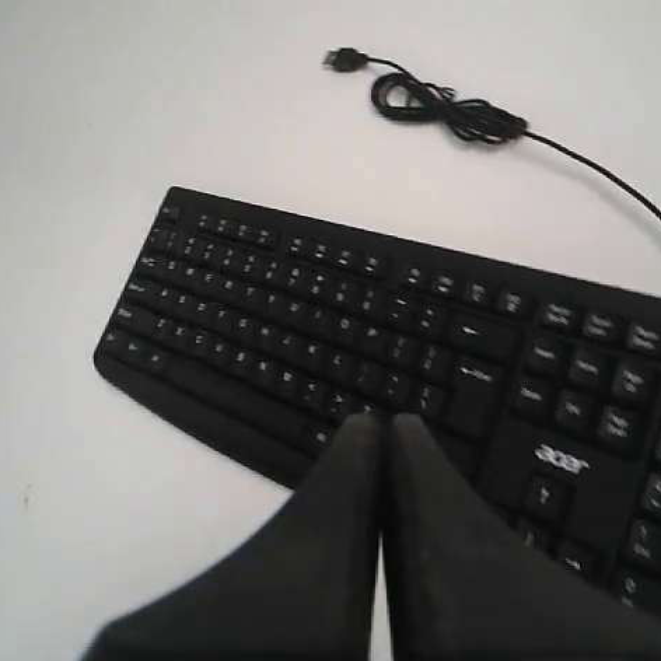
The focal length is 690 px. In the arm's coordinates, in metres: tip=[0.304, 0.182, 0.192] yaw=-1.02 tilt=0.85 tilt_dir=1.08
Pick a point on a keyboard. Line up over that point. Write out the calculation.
Keyboard: at (637, 430)
Going straight down, the gripper lands at: (605, 536)
Offset right in the picture ≈ 0.018 m
Offset up in the picture ≈ 0.041 m
Picture right, in the arm's axes = (cos(yaw), sin(yaw)) = (cos(-1.02), sin(-1.02)) = (0.523, -0.852)
Picture up, in the arm's axes = (-sin(yaw), cos(yaw)) = (0.852, 0.523)
Move = offset right × picture right + offset up × picture up = 0.018 × (0.523, -0.852) + 0.041 × (0.852, 0.523) = (0.044, 0.006) m
Goal = tip + move = (0.304, 0.182) + (0.044, 0.006) = (0.348, 0.188) m
Length of the move = √(0.044² + 0.006²) = 0.044 m
Lined up before the move (within 0.02 m)? 0.044 ≥ 0.02, so no
